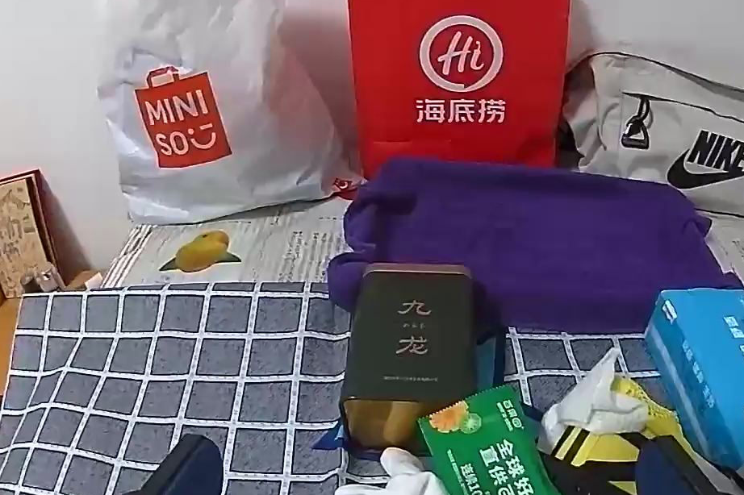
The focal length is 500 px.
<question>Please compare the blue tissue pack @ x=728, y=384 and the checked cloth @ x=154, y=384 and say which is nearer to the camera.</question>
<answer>blue tissue pack</answer>
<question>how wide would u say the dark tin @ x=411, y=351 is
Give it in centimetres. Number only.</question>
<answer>7.9</answer>
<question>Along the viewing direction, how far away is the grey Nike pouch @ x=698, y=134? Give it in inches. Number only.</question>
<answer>19.6</answer>
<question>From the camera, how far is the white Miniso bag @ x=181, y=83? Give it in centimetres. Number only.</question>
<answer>37.5</answer>
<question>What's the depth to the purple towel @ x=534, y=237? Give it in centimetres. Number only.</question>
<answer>48.6</answer>
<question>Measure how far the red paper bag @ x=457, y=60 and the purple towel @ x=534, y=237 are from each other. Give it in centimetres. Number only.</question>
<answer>20.1</answer>
